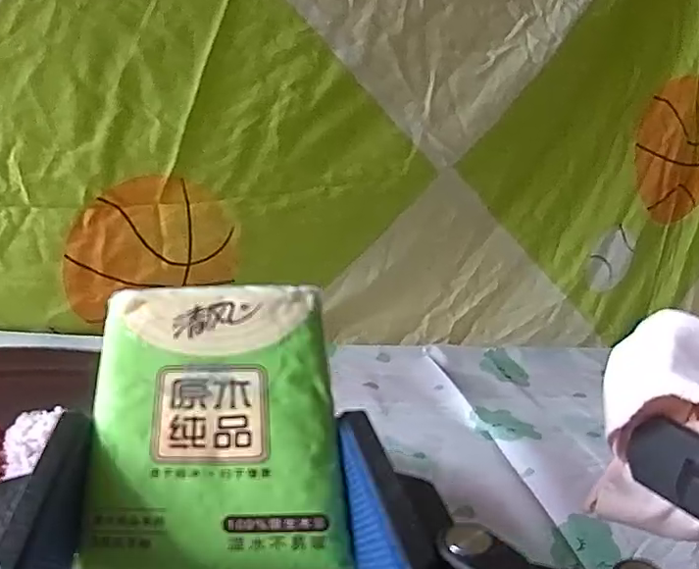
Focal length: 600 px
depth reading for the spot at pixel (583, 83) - 532 millimetres
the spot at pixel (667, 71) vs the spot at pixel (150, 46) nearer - the spot at pixel (150, 46)
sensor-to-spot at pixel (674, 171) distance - 583 millimetres
